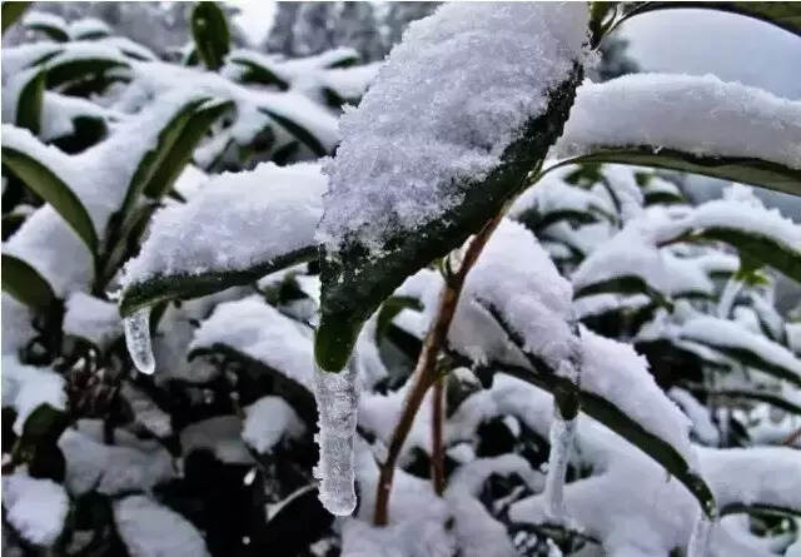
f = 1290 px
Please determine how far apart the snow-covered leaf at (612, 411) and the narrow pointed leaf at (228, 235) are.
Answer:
14.8 centimetres.
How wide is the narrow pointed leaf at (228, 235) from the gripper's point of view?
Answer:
3.3 centimetres.
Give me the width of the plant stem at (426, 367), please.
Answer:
0.7 centimetres.
